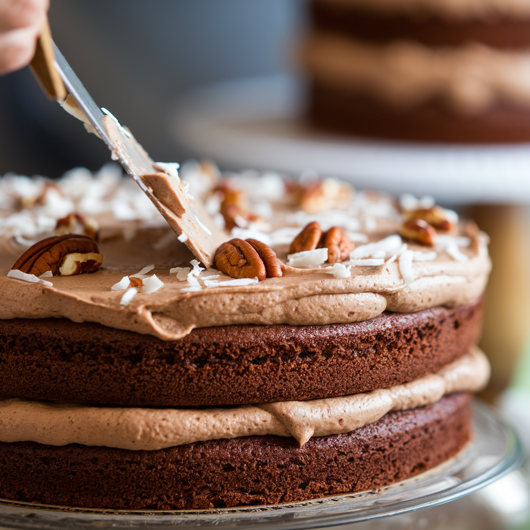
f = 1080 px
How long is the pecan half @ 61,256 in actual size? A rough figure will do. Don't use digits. Thirty-six millimetres
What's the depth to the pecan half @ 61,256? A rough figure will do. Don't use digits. Four hundred thirty millimetres
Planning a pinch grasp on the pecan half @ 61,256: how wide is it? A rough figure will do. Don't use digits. Sixteen millimetres
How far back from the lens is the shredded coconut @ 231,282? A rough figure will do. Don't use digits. Four hundred six millimetres
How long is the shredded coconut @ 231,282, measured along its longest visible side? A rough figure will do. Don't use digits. Twenty millimetres
